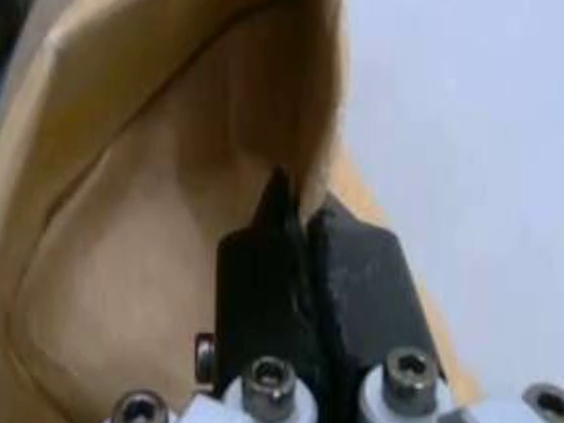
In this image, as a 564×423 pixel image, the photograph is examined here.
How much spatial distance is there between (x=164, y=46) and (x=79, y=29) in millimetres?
24

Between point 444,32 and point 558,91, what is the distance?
12.6cm

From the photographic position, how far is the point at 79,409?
153 mm

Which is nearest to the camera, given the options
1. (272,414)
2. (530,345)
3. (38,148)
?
(272,414)

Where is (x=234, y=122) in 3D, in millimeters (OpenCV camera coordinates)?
(-12, -17, 161)

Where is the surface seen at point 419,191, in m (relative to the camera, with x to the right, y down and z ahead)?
(0.148, -0.016, 0.722)

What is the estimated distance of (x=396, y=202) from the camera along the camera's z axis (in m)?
0.740

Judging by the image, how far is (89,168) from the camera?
0.514ft

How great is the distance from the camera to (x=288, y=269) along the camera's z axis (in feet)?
0.387

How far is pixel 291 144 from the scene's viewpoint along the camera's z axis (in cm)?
15.6

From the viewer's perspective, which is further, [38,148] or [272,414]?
[38,148]

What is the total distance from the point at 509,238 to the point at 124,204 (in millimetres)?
562

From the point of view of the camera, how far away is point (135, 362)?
6.19 inches

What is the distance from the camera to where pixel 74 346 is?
15.5 centimetres

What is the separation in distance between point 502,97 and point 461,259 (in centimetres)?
13.3

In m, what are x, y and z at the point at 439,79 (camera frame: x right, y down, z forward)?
(0.163, -0.104, 0.694)

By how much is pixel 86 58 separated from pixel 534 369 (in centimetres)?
60.8

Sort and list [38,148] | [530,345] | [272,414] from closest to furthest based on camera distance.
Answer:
[272,414] < [38,148] < [530,345]

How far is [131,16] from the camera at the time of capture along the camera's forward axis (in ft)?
0.436

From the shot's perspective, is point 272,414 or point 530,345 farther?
point 530,345

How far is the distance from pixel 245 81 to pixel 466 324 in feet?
1.917

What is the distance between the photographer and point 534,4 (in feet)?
2.042
